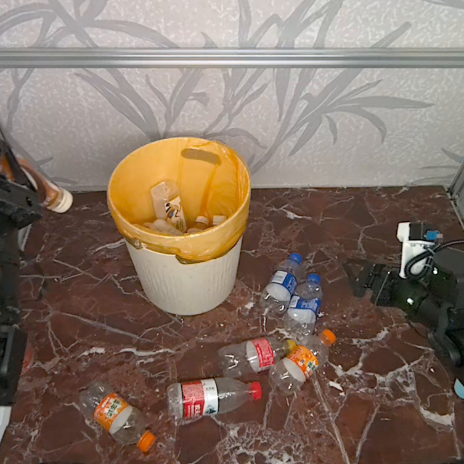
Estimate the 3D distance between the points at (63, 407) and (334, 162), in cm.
87.0
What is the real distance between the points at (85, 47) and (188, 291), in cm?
55.7
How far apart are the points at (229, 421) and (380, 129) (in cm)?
77.6
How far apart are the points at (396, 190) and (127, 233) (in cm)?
79.7
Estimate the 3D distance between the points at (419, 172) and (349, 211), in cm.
23.5
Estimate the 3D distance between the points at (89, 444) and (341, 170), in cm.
89.1
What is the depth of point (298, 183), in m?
1.258
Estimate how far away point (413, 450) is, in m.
0.819
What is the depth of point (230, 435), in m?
0.835
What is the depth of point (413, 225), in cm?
72.2
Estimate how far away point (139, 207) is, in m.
0.967
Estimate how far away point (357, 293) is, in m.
0.735
